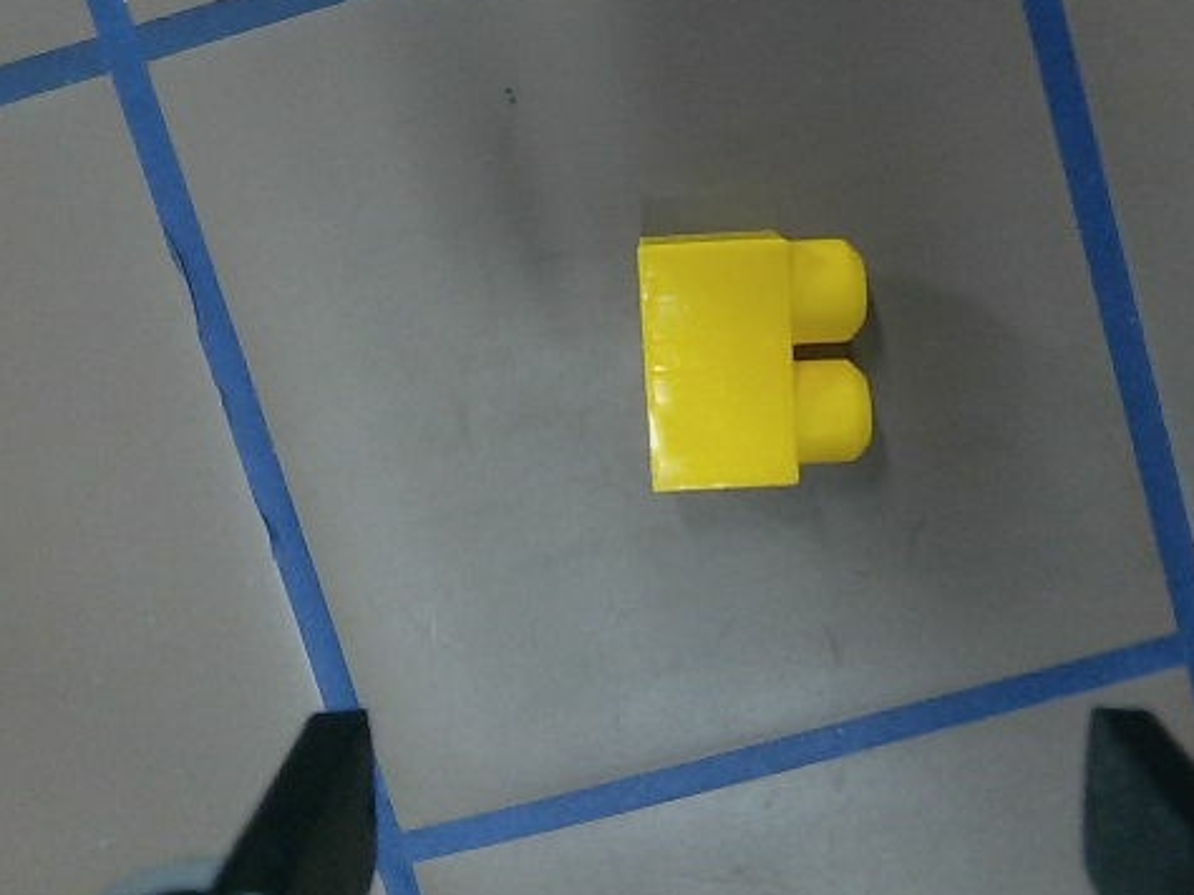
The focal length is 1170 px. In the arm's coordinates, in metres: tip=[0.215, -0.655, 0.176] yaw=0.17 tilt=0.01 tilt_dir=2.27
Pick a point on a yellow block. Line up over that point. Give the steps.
Yellow block: pixel (744, 412)
Spot straight below the gripper: (703, 481)
Offset right in the image ≈ 0.010 m
Offset up in the image ≈ 0.018 m
Image right, in the arm's axes = (cos(yaw), sin(yaw)) = (cos(0.17), sin(0.17)) = (0.986, 0.169)
Image up, in the arm's axes = (-sin(yaw), cos(yaw)) = (-0.169, 0.986)
Move = offset right × image right + offset up × image up = 0.010 × (0.986, 0.169) + 0.018 × (-0.169, 0.986) = (0.007, 0.019) m
Target = tip + move = (0.215, -0.655) + (0.007, 0.019) = (0.222, -0.636) m
Distance to move = √(0.007² + 0.019²) = 0.02025 m
Already lined up (within 0.02 m)? 0.02025 ≥ 0.02, so no
